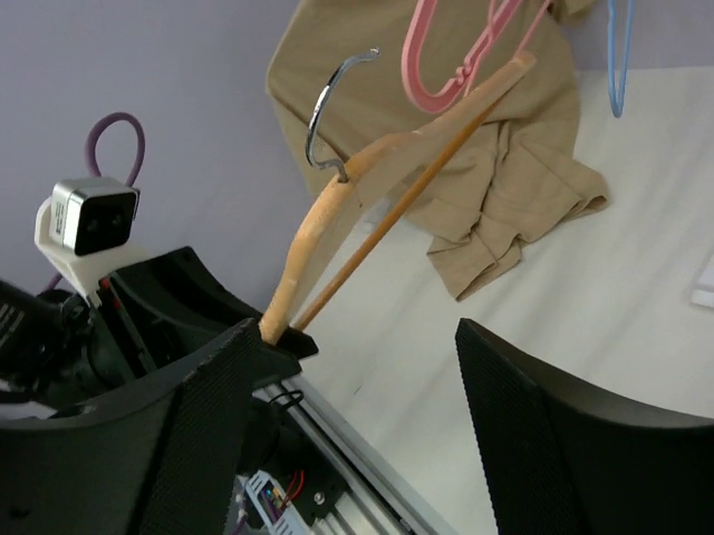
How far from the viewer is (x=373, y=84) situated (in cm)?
59.8

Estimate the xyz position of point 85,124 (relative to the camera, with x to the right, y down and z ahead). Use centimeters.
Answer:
(-39.0, -20.9, 61.0)

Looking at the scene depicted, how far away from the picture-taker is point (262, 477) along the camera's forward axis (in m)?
0.62

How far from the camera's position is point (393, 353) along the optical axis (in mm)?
625

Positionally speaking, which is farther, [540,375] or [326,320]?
[326,320]

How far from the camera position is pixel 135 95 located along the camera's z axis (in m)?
0.63

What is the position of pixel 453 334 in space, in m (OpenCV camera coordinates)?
(0.124, 0.084, 0.588)

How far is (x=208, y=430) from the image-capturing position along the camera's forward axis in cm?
10.1

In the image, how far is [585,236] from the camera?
0.56 m

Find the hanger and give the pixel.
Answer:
[335,211]

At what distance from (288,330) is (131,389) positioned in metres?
0.18

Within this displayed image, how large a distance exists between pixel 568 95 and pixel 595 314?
15.96 inches

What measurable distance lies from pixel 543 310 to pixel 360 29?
420 mm

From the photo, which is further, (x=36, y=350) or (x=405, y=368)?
(x=405, y=368)

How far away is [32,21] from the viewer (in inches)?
21.52

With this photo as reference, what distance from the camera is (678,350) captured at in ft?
1.41

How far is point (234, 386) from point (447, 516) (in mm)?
431
